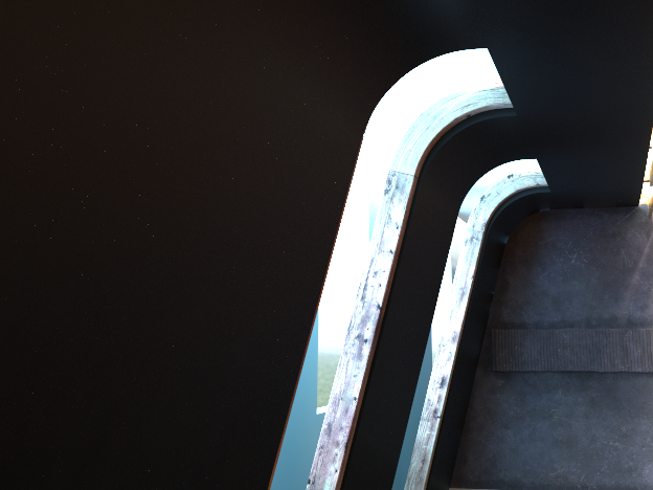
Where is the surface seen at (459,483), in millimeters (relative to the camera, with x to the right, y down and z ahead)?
(1469, 2549, 10567)

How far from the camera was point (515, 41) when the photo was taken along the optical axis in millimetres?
4358

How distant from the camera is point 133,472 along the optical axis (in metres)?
3.24

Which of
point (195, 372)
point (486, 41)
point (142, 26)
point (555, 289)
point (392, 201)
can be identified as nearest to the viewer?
point (142, 26)

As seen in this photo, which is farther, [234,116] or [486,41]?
[486,41]

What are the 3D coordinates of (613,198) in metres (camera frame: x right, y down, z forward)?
(3.00, -0.47, 9.52)

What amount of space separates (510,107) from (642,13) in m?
1.97

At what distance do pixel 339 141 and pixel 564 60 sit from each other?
4.32 ft

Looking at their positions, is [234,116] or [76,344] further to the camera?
[234,116]

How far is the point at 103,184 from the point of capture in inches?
102

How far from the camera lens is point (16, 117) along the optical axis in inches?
85.2

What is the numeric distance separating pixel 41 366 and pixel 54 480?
402 millimetres

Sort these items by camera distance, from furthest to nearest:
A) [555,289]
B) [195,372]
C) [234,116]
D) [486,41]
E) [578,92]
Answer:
[555,289], [578,92], [486,41], [195,372], [234,116]

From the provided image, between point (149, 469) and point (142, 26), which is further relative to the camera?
point (149, 469)

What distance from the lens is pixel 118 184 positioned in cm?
265

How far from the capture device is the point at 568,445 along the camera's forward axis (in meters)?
10.3

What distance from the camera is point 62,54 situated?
2248 millimetres

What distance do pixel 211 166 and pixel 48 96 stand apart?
96 centimetres

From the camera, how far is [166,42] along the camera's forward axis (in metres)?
2.67

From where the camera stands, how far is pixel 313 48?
365 centimetres

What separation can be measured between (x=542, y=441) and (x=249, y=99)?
26.1ft

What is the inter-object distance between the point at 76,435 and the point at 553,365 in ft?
26.9

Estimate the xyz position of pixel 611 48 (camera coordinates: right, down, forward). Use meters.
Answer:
(1.43, -0.97, 4.45)
